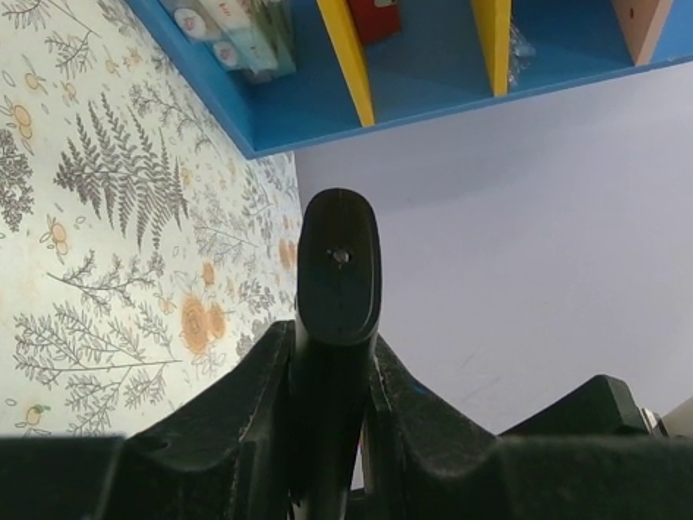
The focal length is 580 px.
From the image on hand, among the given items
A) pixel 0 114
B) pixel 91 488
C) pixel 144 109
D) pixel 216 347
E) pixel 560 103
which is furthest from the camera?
pixel 560 103

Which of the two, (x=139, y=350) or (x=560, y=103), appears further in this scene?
(x=560, y=103)

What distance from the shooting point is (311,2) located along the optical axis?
2.138 feet

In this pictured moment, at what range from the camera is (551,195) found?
2.642 feet

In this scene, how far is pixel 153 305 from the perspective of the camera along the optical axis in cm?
37.1

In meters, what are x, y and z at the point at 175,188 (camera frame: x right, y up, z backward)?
(-0.131, 0.055, -0.436)

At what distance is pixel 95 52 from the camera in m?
0.36

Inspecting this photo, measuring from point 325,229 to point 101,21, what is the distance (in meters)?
0.35

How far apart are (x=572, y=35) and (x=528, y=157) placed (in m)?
0.28

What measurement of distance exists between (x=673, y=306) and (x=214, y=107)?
618 millimetres

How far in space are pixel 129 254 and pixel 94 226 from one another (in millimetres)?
35

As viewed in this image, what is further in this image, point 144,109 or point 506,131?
point 506,131

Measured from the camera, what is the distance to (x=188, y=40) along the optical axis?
0.48 meters

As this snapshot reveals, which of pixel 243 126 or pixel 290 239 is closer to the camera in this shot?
pixel 243 126

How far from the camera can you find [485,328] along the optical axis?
0.79m

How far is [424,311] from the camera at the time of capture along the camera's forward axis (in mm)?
812

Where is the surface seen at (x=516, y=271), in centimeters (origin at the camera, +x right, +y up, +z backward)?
(23.4, -1.6, -79.6)

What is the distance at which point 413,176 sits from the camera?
2.799 ft

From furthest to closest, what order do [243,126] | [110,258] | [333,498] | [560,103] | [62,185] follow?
[560,103]
[243,126]
[110,258]
[62,185]
[333,498]

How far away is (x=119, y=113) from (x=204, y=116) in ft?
0.50

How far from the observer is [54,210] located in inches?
11.43

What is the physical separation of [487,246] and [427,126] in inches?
7.99

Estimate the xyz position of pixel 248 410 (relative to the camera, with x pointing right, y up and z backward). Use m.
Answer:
(-0.015, -0.023, -0.087)
